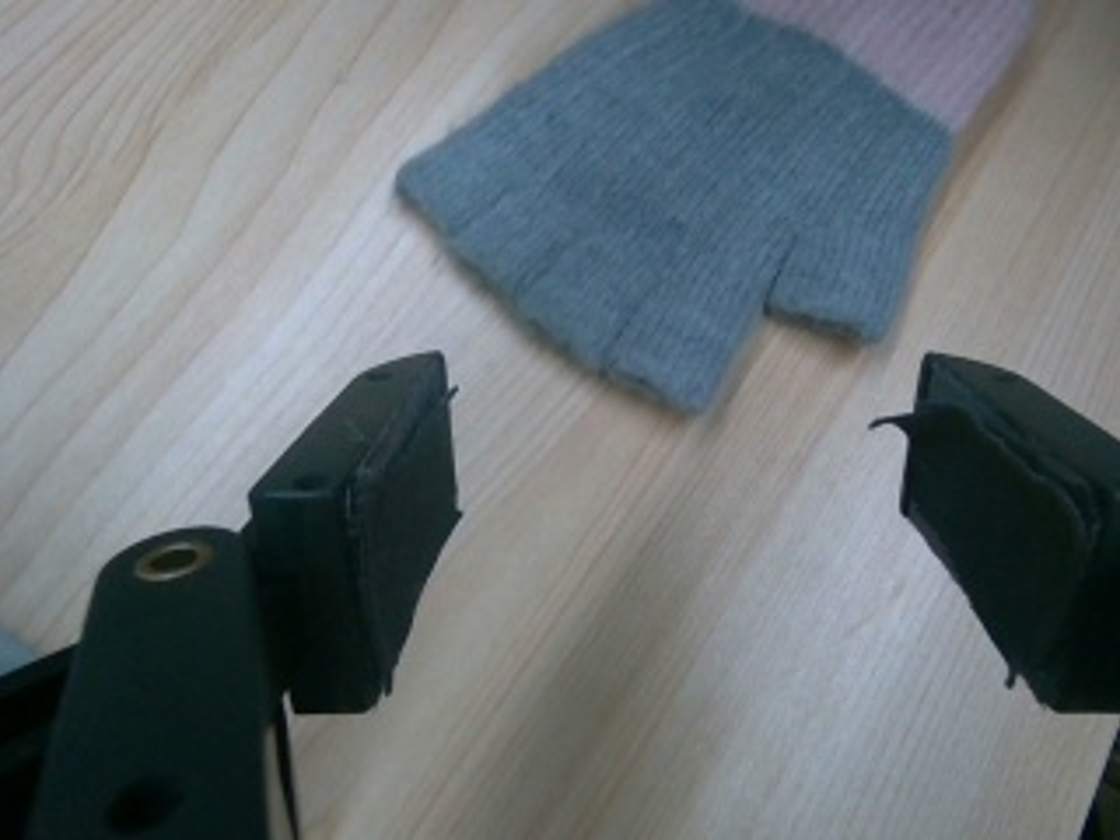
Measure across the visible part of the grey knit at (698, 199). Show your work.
Actual size ≈ 10.6 cm
Edges: (533, 79), (881, 333)
Size in pixels = √((881 - 533)² + (333 - 79)²) = 431 px
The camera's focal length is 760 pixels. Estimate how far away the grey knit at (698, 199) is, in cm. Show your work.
Depth = focal length · actual size / size in pixels = 760 · 10.6 / 431 = 18.7 cm
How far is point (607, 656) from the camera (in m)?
0.154
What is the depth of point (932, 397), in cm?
9.9
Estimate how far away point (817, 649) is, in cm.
15.8
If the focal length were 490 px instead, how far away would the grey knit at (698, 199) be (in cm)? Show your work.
Depth = focal length · actual size / size in pixels = 490 · 10.6 / 431 = 12.1 cm
